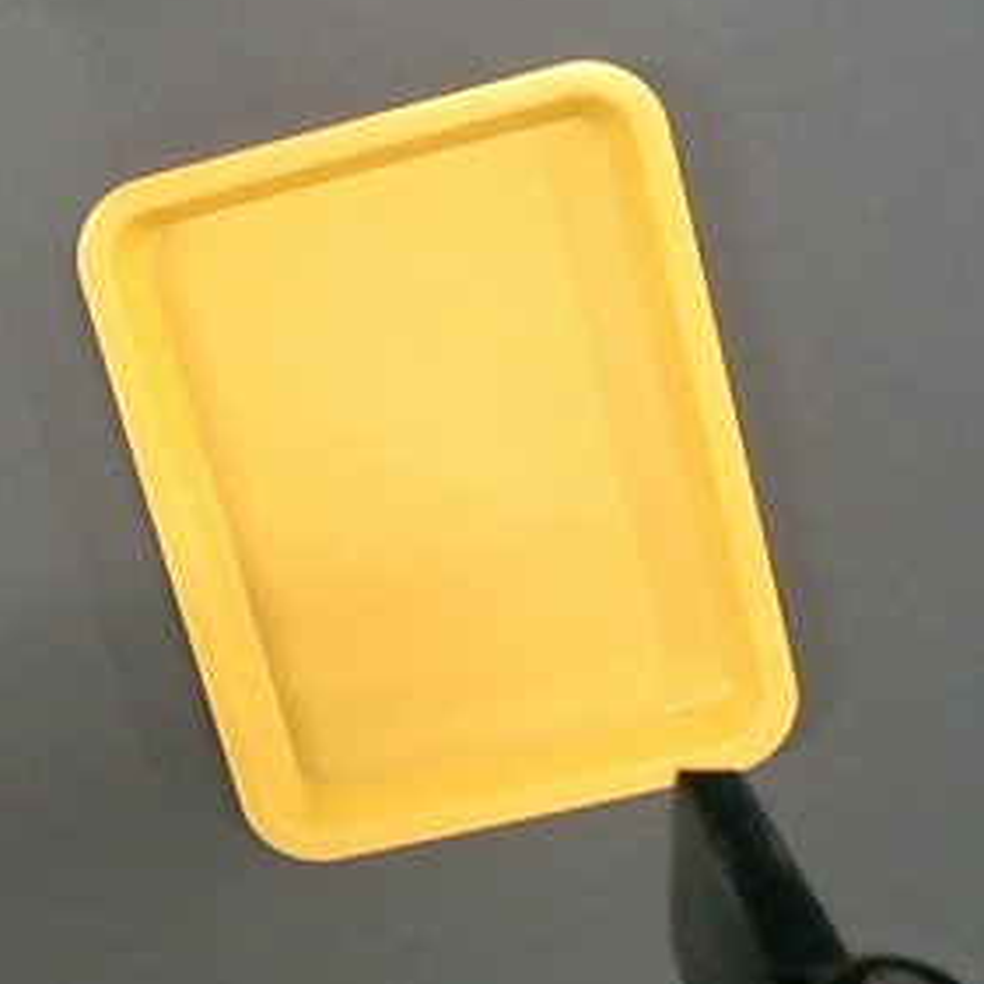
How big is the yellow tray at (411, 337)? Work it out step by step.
Actual span: about 33.3 cm
Edges: (355, 124), (527, 814)
Span in the image = sqrt((527 - 355)^2 + (814 - 124)^2) = 711 px
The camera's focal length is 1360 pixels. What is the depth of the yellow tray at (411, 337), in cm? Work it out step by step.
Depth = focal length * actual span / span in the image = 1360 * 33.3 / 711 = 63.7 cm
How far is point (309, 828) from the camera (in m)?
0.651
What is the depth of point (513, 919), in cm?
67.7
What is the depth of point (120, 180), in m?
0.630
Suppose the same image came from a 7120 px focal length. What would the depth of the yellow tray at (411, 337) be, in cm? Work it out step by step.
Depth = focal length * actual span / span in the image = 7120 * 33.3 / 711 = 333.5 cm
